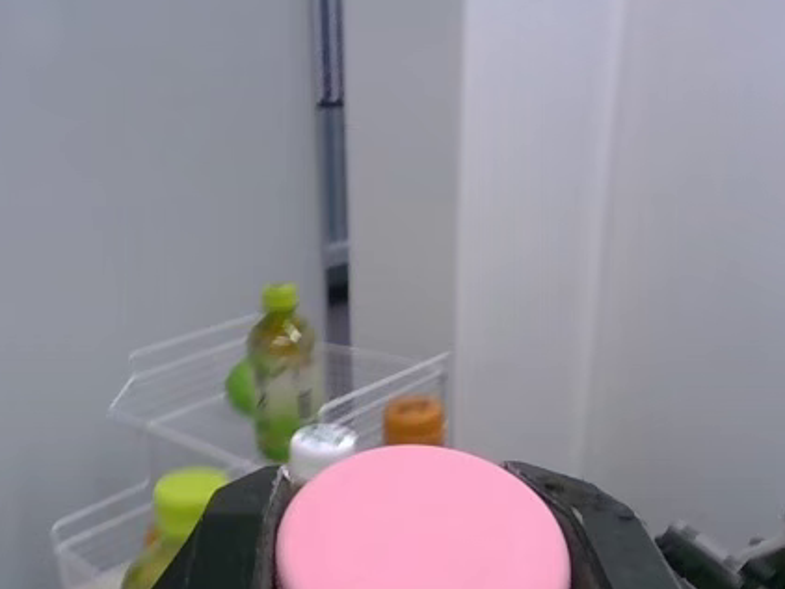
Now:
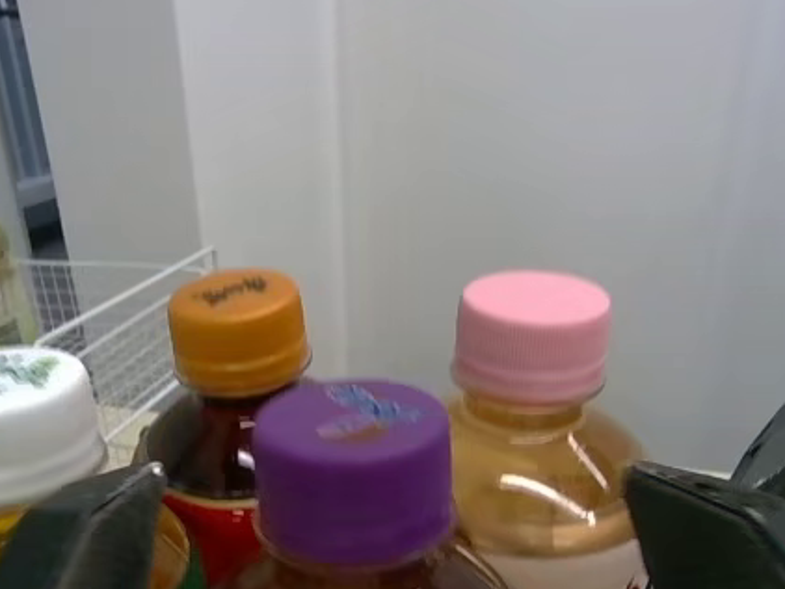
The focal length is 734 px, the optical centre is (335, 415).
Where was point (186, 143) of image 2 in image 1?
[459, 255]
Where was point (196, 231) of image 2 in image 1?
[458, 323]
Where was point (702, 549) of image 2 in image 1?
on the gripper
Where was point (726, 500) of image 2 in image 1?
on the gripper
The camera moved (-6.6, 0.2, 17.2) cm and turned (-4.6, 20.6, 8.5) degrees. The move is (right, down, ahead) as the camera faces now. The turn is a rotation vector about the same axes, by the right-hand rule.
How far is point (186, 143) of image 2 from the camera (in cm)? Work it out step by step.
Same point in image 1: (459, 255)
Lens distortion: small
Corrected for the turn = (459, 255) rotated by (4.6, -20.6, -8.5) degrees = (162, 192)
Disparity in y = 192 - 143 = 49 px
Pixels from centre = 192 - 415 = -223 px
Depth = (focal length * move down - pixels from centre * move ahead) / disparity = (734 * 0.2 - (-223) * 17.2) / 49 = (146.8 - (-3835.6)) / 49 = 3982.4 / 49 = 81.3 cm
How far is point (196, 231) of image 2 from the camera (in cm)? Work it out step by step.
Same point in image 1: (458, 323)
Lens distortion: small
Corrected for the turn = (458, 323) rotated by (4.6, -20.6, -8.5) degrees = (172, 263)
Disparity in y = 263 - 231 = 32 px
Pixels from centre = 263 - 415 = -152 px
Depth = (focal length * move down - pixels from centre * move ahead) / disparity = (734 * 0.2 - (-152) * 17.2) / 32 = (146.8 - (-2614.4)) / 32 = 2761.2 / 32 = 86.3 cm
